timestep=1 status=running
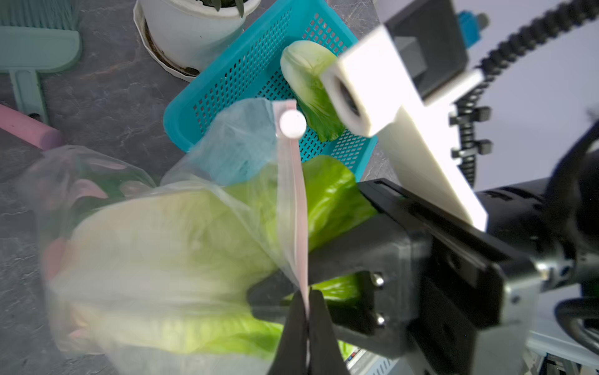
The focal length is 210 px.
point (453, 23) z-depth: 7.5 centimeters.
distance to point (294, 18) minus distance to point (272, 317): 27.4 centimeters.
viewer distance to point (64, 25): 28.8 centimeters.
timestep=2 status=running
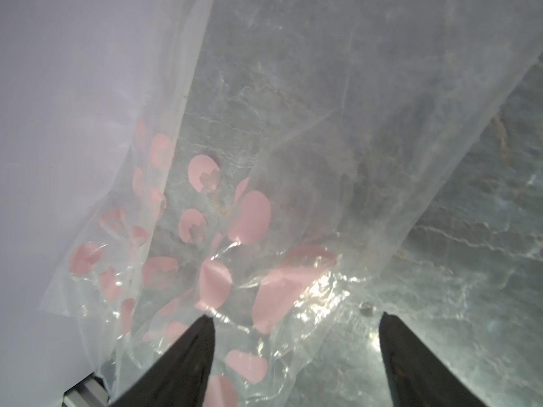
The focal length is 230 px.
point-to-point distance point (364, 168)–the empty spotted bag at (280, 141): 5.4 centimeters.
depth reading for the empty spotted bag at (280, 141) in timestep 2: 14.4 centimeters.
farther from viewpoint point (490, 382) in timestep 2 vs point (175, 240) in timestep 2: Point (175, 240) in timestep 2.
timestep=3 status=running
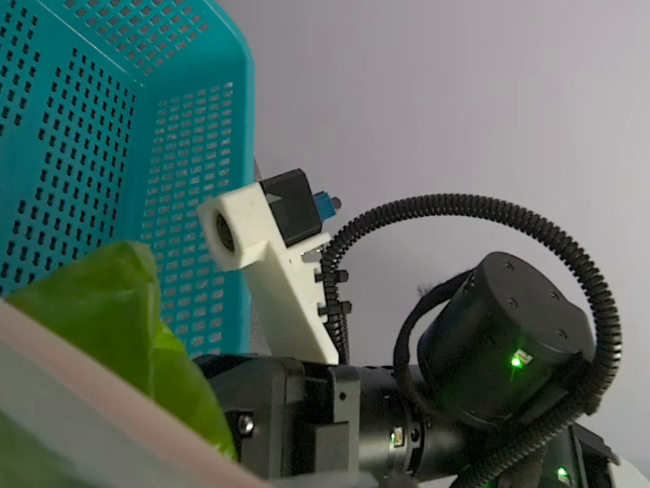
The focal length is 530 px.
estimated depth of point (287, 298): 24.3 centimeters.
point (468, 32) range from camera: 61.3 centimeters.
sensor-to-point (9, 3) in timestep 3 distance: 42.0 centimeters.
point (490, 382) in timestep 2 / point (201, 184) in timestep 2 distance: 20.8 centimeters.
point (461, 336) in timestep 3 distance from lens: 21.6 centimeters.
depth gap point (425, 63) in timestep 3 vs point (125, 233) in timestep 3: 18.1 centimeters.
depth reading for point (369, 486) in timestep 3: 21.7 centimeters.
